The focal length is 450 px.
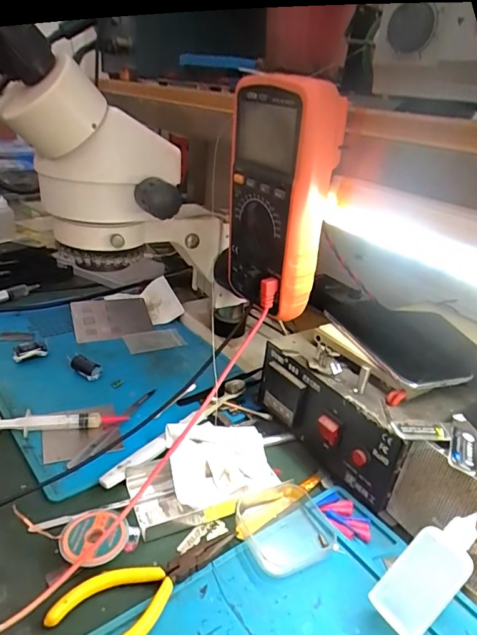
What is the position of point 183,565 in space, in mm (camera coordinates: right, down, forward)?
(-37, 168, 305)

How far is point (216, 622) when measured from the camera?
28.2 centimetres

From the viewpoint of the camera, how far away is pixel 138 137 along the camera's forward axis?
1.199 feet

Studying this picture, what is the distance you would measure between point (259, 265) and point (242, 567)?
9.03 inches

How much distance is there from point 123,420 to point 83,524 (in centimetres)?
12.0

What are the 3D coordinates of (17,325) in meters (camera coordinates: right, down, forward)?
(-0.280, 0.011, 0.569)

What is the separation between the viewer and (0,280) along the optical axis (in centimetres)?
66.2

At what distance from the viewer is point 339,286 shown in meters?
0.667

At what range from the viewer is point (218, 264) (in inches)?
19.25

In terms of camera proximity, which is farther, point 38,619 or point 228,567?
point 228,567

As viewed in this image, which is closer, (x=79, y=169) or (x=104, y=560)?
(x=104, y=560)

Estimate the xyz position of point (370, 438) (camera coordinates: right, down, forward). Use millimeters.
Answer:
(103, 95, 352)

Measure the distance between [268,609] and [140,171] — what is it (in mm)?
340

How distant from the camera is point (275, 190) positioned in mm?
325

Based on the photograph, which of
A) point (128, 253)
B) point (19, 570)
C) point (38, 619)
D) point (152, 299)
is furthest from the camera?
point (152, 299)

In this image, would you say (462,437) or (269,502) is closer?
(462,437)

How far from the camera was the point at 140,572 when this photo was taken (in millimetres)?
300

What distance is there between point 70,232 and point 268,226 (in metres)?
0.193

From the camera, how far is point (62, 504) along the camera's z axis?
1.139 feet

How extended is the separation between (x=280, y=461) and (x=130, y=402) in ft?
0.550

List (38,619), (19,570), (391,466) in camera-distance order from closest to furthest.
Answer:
(38,619) < (19,570) < (391,466)

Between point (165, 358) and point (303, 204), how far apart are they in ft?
0.961

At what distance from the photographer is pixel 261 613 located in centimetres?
28.9
